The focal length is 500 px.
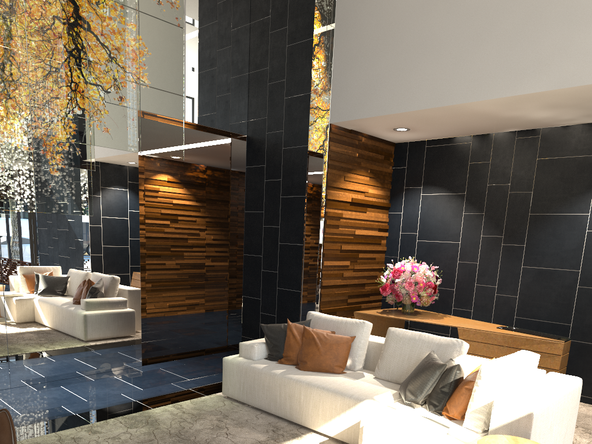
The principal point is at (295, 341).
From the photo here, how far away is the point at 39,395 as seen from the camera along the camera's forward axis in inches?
184

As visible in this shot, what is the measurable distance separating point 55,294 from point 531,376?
14.3ft

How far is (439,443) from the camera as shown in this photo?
299cm

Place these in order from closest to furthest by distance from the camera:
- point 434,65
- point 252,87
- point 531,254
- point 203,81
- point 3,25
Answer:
1. point 3,25
2. point 434,65
3. point 531,254
4. point 203,81
5. point 252,87

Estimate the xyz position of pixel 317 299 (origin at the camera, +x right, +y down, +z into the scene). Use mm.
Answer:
(256, -502, 5875)

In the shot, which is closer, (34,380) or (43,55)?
(43,55)

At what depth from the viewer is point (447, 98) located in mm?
4532

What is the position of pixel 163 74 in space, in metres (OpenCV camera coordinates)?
(-1.18, -2.38, 4.43)

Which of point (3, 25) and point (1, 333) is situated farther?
point (1, 333)

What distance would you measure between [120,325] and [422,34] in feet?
13.8

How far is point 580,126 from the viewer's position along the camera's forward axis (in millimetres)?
4958

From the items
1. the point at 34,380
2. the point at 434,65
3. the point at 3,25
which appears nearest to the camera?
the point at 3,25

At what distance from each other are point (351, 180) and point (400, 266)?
1.20 meters

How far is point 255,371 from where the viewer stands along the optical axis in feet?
14.6

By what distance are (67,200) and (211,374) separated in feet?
7.80

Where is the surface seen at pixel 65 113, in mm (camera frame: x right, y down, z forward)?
(-1808, -1786, 3902)

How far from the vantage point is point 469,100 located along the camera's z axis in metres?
4.40

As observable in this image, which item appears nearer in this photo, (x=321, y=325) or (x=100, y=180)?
(x=321, y=325)

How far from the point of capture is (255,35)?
19.9ft

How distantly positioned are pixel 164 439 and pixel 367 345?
1906 mm

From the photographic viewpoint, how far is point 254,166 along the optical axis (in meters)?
6.34

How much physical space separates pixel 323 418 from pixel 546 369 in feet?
7.44

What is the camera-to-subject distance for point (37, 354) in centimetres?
496
